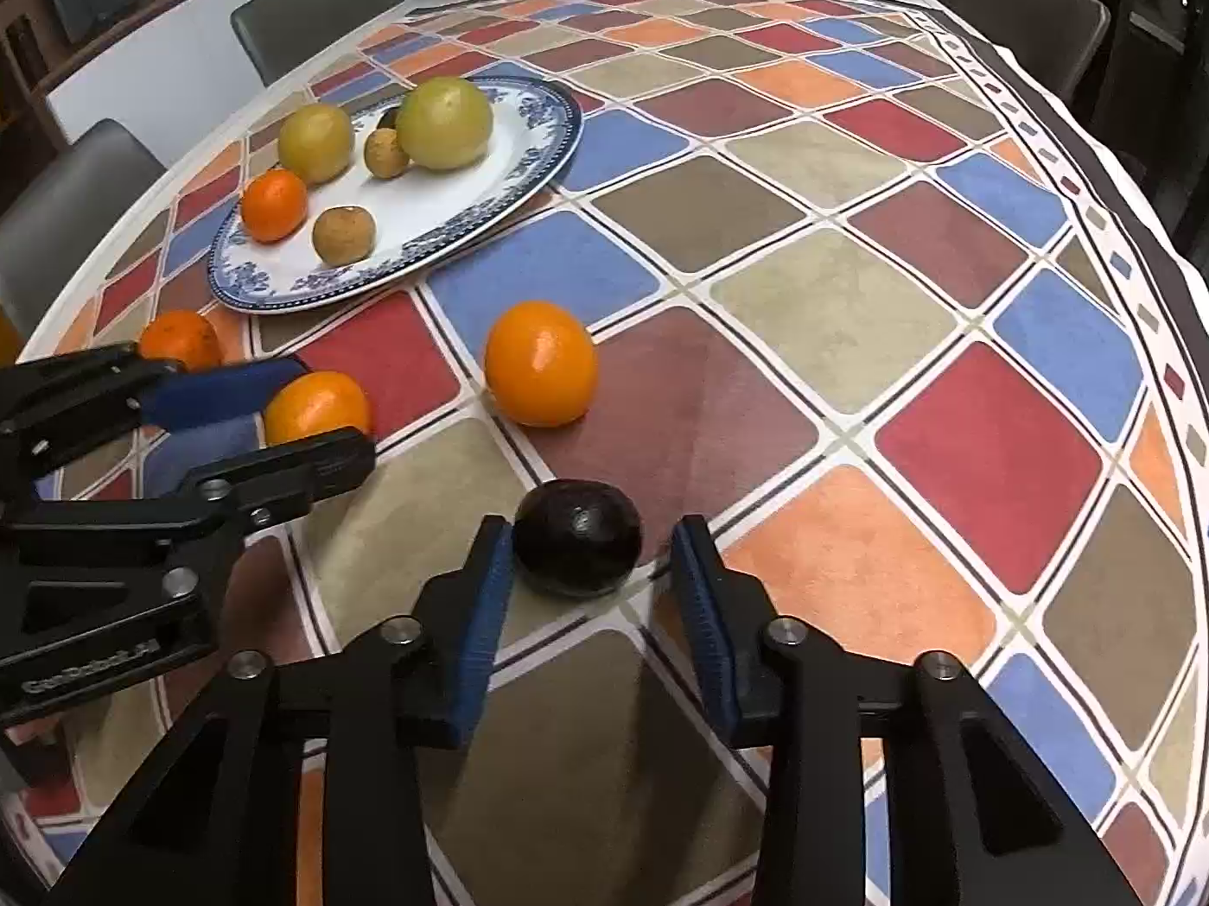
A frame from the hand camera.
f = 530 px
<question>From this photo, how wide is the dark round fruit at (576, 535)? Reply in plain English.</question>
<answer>About 2.9 cm.</answer>
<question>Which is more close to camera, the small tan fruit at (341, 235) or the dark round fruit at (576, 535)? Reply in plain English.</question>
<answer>the dark round fruit</answer>
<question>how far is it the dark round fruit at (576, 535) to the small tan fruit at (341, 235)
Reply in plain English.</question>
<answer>It comes to 16.7 cm.</answer>
